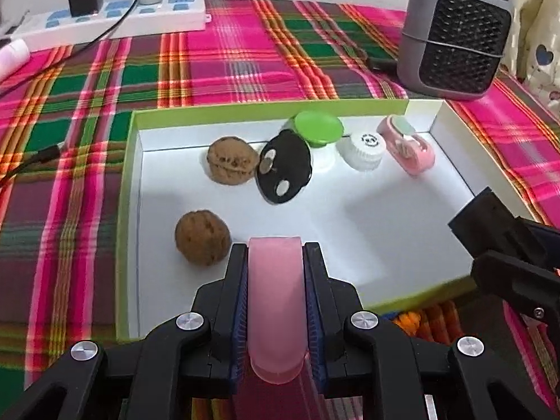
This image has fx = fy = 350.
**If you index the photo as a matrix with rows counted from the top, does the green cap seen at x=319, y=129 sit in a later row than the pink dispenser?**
no

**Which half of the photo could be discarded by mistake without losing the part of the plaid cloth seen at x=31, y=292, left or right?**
right

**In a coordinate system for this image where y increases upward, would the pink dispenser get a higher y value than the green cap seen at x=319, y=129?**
no

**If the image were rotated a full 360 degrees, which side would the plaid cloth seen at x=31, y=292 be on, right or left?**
left

